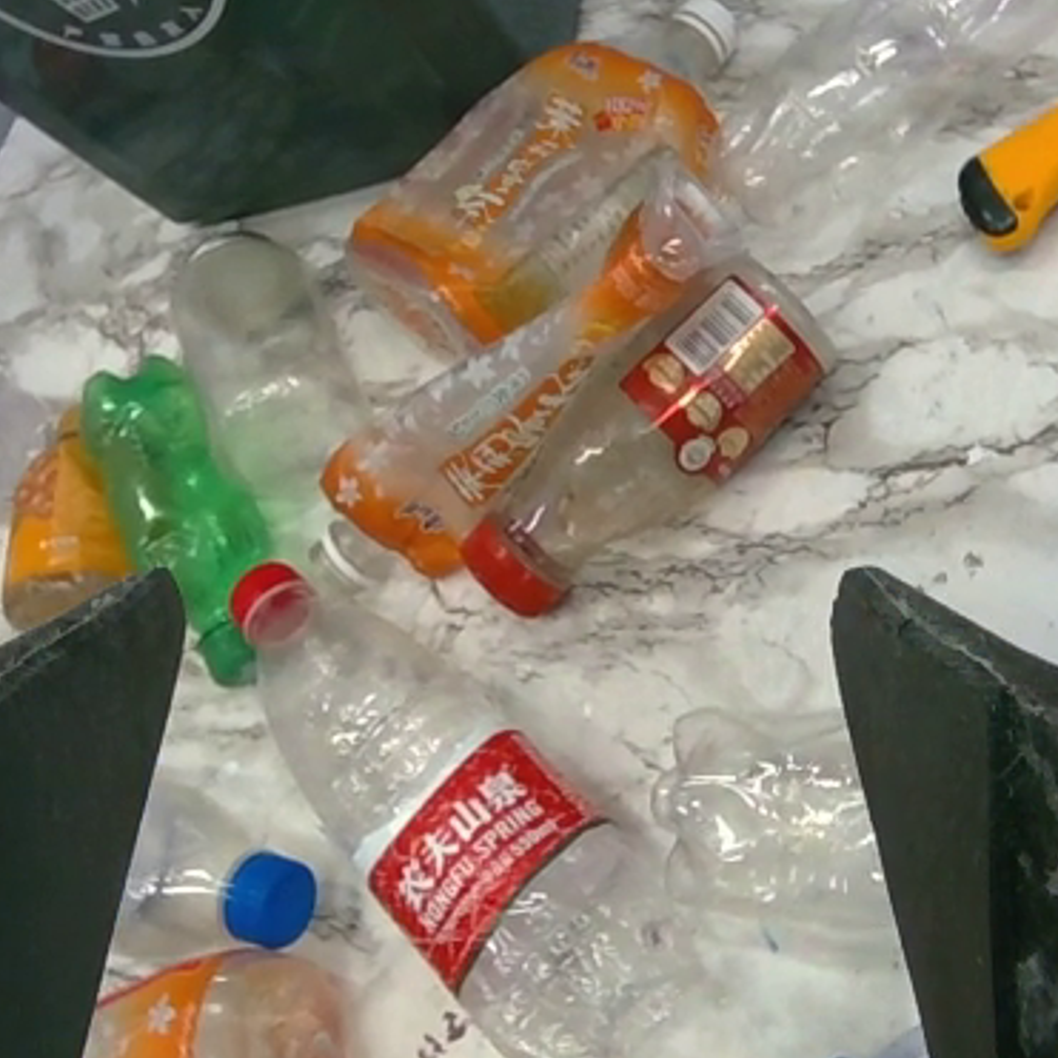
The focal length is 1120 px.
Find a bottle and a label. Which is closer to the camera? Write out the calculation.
Bottle: at (702, 386), depth ≈ 37.7 cm
Label: at (443, 871), depth ≈ 33.9 cm
Compare the depths: 33.9 < 37.7
Closer to the camera: label
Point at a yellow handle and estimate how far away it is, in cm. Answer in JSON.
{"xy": [1013, 186], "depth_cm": 38.2}
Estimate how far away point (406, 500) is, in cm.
42.4
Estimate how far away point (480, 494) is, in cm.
41.5
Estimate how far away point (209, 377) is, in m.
0.499
